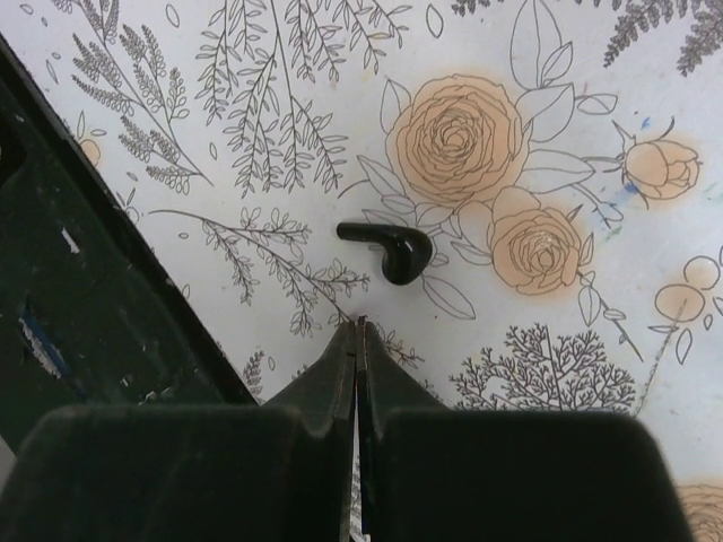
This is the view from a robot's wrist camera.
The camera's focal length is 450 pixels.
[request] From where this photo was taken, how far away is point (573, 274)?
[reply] Point (573, 274) sits about 5.3 inches away.
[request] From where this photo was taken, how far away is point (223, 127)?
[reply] Point (223, 127) sits about 6.1 inches away.
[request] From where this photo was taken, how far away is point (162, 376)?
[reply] Point (162, 376) sits about 7.3 inches away.
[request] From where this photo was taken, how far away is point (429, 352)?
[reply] Point (429, 352) sits about 5.9 inches away.
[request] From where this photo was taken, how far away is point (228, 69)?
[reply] Point (228, 69) sits about 5.9 inches away.
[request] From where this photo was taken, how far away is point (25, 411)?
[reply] Point (25, 411) sits about 8.1 inches away.
